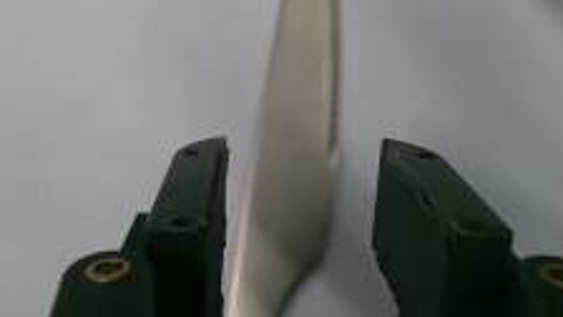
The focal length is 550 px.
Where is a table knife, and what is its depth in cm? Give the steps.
Position in the image: (287, 179)
Edge pixels: (255, 159), (334, 172)
Span in pixels = √((334 − 255)² + (172 − 159)²) = 80 px
Real span ≈ 2.0 cm
Distance from the camera = focal length × real span ÷ span in pixels = 550 × 2.0 ÷ 80 = 13.8 cm
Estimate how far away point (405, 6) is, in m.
0.135
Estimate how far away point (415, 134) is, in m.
0.131
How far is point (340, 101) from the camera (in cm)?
13.5
